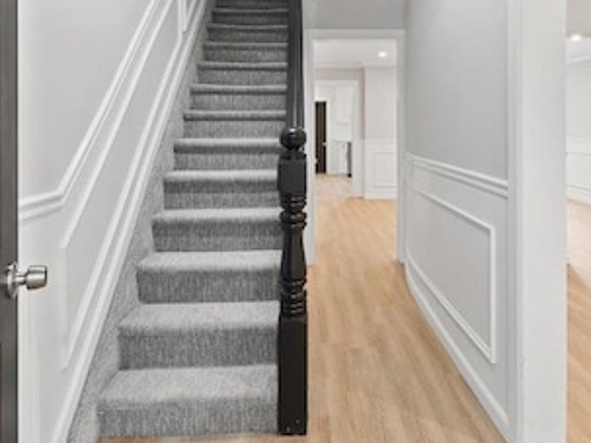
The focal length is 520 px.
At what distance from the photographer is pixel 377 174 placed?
26.4 feet

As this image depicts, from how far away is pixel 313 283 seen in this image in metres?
3.85

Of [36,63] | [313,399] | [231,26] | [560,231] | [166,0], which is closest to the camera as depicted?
[36,63]

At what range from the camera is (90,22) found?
1.87 meters

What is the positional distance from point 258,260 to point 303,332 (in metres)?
0.50

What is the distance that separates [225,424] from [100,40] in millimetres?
1515

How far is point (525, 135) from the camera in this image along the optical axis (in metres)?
1.71

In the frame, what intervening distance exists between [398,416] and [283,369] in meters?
0.53

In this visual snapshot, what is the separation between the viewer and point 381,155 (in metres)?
8.00

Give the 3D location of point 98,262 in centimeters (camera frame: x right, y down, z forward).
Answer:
(-73, 14, 201)

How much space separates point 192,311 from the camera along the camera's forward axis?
89.4 inches

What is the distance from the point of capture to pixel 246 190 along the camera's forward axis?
2.78 m

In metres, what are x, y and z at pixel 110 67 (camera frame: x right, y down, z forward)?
(-0.75, -0.64, 2.09)

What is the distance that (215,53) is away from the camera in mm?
3775

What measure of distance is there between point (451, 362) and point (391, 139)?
581 cm

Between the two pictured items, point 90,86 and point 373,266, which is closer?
point 90,86

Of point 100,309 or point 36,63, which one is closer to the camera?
point 36,63

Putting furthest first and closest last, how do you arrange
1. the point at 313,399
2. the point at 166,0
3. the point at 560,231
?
the point at 166,0
the point at 313,399
the point at 560,231

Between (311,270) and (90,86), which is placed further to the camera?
(311,270)

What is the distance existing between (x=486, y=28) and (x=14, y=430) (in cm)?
194

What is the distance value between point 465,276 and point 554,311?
59cm

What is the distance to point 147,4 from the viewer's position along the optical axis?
2.54 m

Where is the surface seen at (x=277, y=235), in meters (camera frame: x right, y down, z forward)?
(-0.08, 0.05, 2.55)
